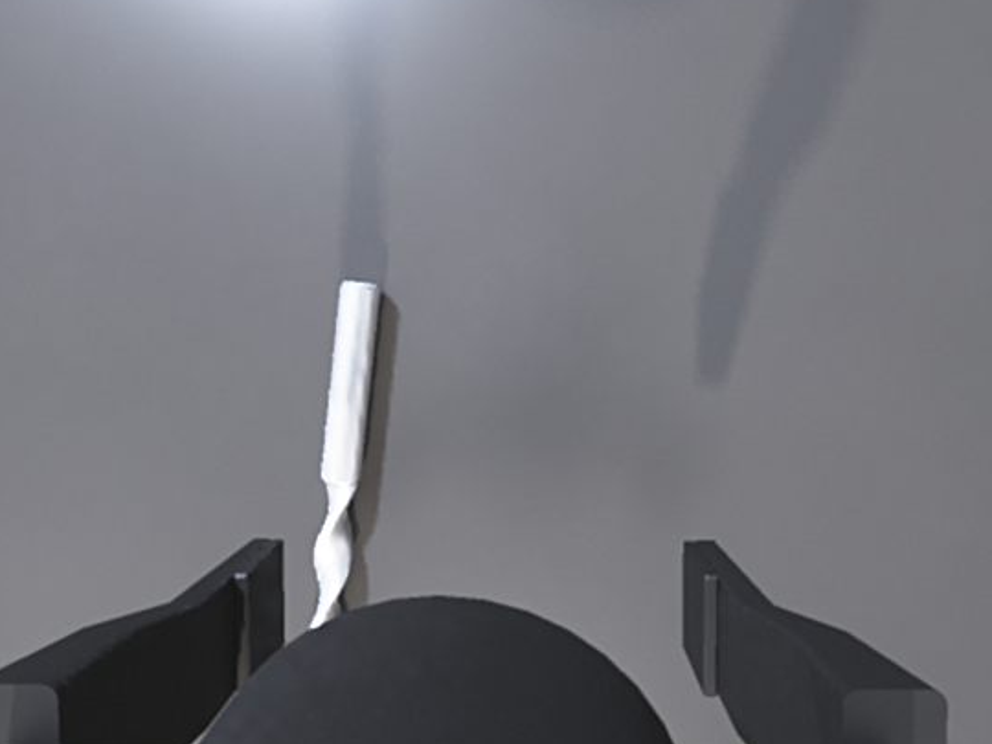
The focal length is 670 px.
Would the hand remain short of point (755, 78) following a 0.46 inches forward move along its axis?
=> Yes.
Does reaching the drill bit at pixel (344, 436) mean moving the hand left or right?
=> Looks like left.
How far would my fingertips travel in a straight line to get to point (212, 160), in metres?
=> I'd put it at 0.12 metres.
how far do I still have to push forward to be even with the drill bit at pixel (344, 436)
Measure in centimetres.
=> Estimated 3 centimetres.
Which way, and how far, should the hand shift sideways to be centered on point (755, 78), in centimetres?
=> About 6 centimetres right.
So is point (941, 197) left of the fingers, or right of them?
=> Right!
